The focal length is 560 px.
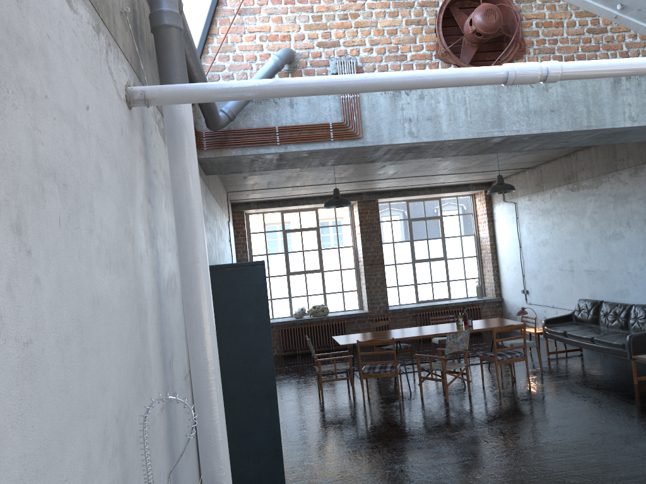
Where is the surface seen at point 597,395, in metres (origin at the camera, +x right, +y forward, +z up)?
(3.82, 7.80, -2.14)

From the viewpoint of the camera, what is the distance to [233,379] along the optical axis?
5.23 meters

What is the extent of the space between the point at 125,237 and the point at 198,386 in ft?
3.04

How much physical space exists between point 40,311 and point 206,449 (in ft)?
5.58

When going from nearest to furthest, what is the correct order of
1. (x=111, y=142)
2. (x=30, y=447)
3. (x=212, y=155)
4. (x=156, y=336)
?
(x=30, y=447) → (x=111, y=142) → (x=156, y=336) → (x=212, y=155)

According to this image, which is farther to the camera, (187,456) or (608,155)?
(608,155)

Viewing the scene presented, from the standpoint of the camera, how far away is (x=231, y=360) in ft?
17.2

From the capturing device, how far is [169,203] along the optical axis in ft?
12.0

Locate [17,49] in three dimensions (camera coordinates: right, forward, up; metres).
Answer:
(-0.76, 1.39, 0.48)

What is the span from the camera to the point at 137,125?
112 inches

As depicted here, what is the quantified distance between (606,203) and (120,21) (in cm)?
956

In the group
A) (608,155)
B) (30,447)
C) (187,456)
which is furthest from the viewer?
(608,155)

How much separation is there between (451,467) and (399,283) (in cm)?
968

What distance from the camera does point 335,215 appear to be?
1517 centimetres

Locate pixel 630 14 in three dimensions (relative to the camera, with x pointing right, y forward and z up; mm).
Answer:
(3483, 6337, 2576)

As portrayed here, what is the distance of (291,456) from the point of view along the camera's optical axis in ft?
21.4

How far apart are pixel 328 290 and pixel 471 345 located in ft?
13.4

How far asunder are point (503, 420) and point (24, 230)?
271 inches

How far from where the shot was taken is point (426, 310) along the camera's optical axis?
47.8ft

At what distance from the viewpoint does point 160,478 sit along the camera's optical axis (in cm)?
260

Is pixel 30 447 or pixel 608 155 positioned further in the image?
pixel 608 155

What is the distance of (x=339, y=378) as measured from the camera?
902 cm

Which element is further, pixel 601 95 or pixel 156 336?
pixel 601 95
